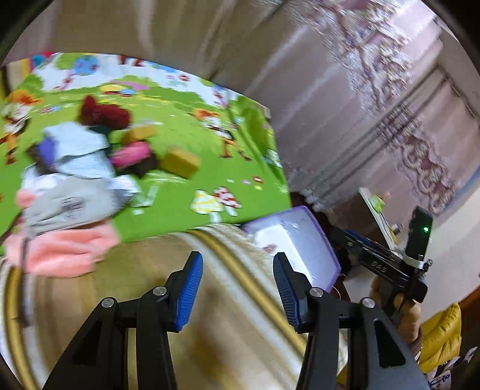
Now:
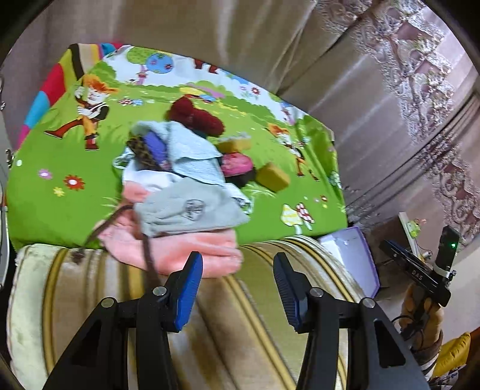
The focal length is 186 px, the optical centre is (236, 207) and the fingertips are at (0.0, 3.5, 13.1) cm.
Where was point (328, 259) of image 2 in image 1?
[238, 251]
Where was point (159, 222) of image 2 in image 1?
[37, 224]
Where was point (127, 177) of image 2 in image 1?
[26, 185]
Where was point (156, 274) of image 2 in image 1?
[29, 276]
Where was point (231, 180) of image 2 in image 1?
[130, 172]
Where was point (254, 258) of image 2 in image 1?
[124, 256]
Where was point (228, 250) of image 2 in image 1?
[85, 247]
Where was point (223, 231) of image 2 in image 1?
[94, 227]
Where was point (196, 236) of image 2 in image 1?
[55, 235]
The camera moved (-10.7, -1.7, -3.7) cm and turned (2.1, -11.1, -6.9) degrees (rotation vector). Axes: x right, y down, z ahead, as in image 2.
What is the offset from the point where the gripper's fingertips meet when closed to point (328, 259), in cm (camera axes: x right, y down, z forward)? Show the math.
In image 1: (238, 251)
Lens distortion: too large to triangulate
Depth by eye ≈ 26.2 cm
Right of the camera ≈ 14.7 cm
Down from the camera ≈ 8.4 cm
Offset = (right, down, depth) − fingertips = (14.7, 8.4, 26.2) − (0.0, 3.5, 13.1) = (14.7, 4.9, 13.1) cm
Is that point where the fingertips would close? no
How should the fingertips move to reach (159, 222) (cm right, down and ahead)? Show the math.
In image 1: (37, 224)
Lens distortion: too large to triangulate
Depth by eye ≈ 18.2 cm
Right of the camera ≈ -8.1 cm
Down from the camera ≈ 1.6 cm
Offset = (right, down, depth) − fingertips = (-8.1, 1.6, 18.2) − (0.0, 3.5, 13.1) = (-8.1, -1.9, 5.1) cm
Is that point where the fingertips would close? no
